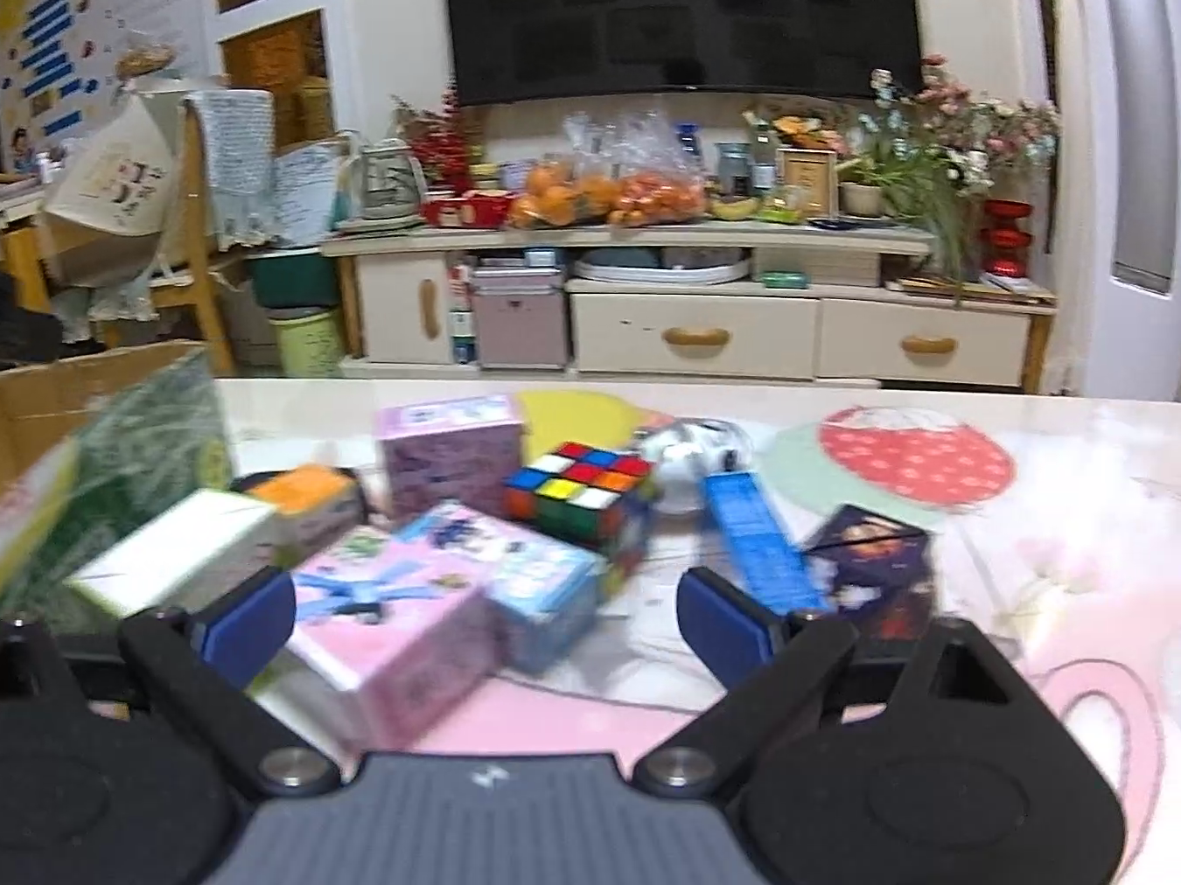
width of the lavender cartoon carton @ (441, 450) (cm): 6
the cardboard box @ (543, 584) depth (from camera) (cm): 24
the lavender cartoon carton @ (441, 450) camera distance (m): 0.29
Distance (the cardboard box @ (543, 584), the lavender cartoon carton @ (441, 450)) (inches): 3
